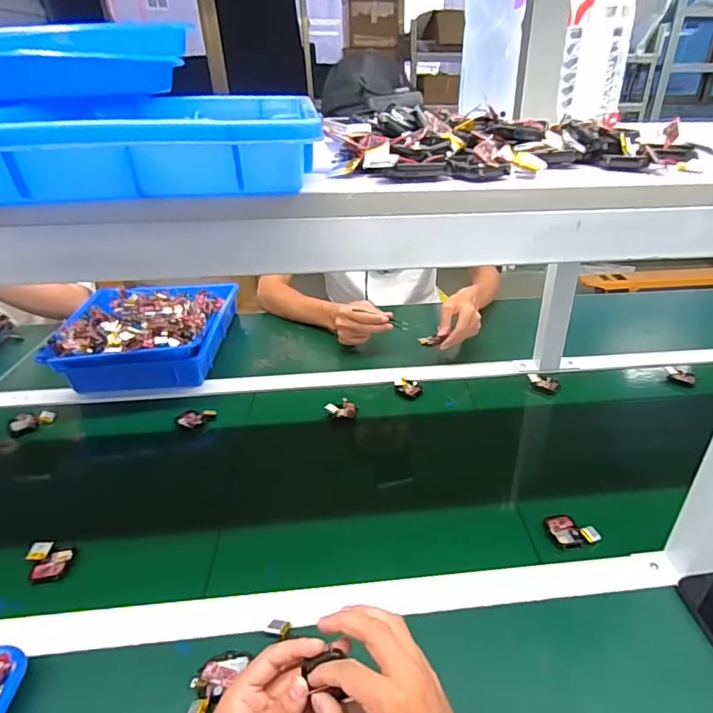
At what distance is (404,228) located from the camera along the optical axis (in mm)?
337

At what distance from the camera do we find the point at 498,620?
0.483 metres

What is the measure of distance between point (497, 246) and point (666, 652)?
420 millimetres

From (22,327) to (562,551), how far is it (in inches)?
44.74

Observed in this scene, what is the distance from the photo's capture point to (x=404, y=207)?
33.1cm

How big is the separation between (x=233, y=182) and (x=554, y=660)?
497 millimetres

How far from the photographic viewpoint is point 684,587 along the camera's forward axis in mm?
480

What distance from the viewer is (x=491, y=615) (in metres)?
0.488

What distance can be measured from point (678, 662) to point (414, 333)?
72.1cm

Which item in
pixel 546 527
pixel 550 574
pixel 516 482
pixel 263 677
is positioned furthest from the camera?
pixel 516 482

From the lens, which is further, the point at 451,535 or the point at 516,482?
the point at 516,482

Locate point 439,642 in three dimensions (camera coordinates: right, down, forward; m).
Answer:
(0.085, 0.289, 0.478)

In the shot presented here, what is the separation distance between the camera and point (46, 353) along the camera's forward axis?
2.662 feet

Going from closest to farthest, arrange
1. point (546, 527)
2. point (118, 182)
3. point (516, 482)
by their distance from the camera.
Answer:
point (118, 182) → point (546, 527) → point (516, 482)

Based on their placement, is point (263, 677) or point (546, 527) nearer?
point (263, 677)

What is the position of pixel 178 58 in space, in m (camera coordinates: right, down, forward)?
(-0.172, -0.293, 0.504)

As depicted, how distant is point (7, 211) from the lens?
31.2cm

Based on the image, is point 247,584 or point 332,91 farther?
point 332,91

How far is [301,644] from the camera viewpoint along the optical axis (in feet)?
1.227

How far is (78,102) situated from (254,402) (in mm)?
503

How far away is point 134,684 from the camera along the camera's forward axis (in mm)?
463

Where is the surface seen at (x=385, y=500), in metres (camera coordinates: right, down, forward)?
(0.078, 0.371, 1.230)

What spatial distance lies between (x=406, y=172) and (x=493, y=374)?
0.604m
